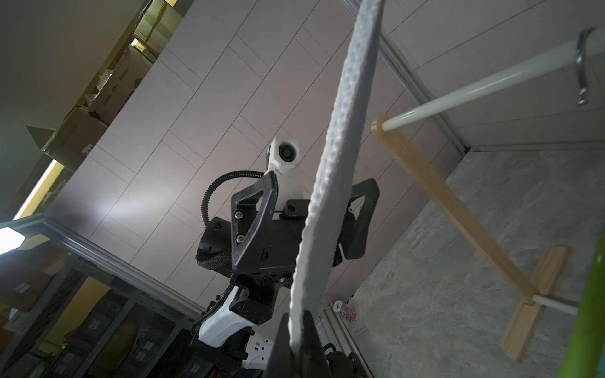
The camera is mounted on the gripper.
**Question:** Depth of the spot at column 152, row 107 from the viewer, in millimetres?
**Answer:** That's 636 millimetres.

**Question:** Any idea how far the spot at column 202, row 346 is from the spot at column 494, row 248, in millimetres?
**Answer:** Around 564 millimetres, point to point.

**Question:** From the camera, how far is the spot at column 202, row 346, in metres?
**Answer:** Close to 0.425 metres.

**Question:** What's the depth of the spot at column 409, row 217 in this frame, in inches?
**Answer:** Close to 31.3 inches.

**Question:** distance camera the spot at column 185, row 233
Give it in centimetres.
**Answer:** It's 71.9 centimetres away.

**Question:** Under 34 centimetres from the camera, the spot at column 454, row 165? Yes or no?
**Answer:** No.

